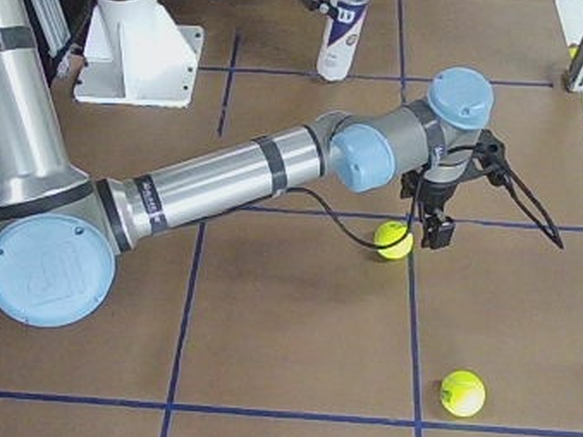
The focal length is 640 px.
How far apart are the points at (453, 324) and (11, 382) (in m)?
0.751
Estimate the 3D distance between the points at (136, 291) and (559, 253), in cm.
78.5
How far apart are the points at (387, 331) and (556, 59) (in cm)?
84.2
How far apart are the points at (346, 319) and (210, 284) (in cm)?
25.2
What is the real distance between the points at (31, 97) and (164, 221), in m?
0.242
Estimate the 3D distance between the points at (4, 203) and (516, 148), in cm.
106.6
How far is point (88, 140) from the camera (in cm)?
134.5
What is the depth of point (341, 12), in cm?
128.3
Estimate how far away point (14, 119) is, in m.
0.590
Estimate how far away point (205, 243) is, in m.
1.201
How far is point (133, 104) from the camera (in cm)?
141.0
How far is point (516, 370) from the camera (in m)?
1.059
